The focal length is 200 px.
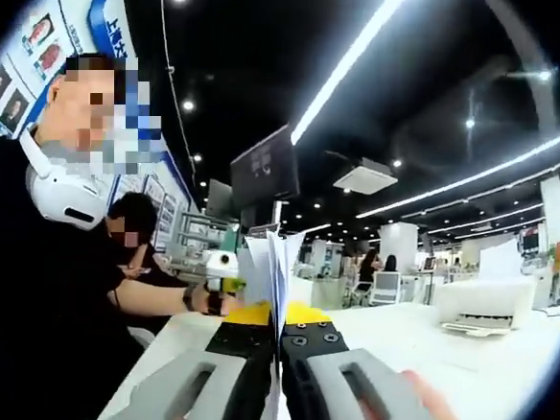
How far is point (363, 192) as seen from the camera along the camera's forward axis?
3.911m

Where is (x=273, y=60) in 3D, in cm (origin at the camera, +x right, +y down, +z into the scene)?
(-6.0, -165.7, 179.5)

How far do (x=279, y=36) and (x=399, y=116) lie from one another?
1861mm

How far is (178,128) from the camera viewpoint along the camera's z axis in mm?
2957

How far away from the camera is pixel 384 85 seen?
182.6 centimetres

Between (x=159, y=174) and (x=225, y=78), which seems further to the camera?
(x=159, y=174)

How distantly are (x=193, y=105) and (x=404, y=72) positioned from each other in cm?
287.2

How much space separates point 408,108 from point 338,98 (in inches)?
38.22

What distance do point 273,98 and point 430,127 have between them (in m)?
2.313

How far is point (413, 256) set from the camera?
527.5 cm

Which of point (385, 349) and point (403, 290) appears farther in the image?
point (403, 290)

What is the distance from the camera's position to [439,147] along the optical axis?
2463 millimetres

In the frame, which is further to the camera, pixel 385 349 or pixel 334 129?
pixel 334 129

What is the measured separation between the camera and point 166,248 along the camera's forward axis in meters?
3.886

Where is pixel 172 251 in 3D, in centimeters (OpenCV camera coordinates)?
(-250.9, 97.4, 415.8)

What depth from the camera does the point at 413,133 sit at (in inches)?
95.24

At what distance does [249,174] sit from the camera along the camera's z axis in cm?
116.9

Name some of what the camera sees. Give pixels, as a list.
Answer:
- printer (486, 309)
